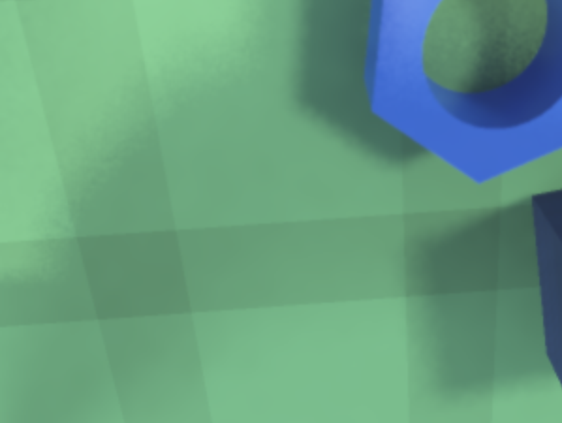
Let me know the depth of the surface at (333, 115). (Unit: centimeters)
It's 9.2 cm away.
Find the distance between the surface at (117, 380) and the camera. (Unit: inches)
Approximately 4.4 in.
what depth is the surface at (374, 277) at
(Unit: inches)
Close to 4.0 in.
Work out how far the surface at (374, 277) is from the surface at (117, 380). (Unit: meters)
Close to 0.041 m.
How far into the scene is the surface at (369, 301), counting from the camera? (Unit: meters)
Somewhere near 0.103 m.
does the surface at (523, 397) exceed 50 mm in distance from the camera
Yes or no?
Yes
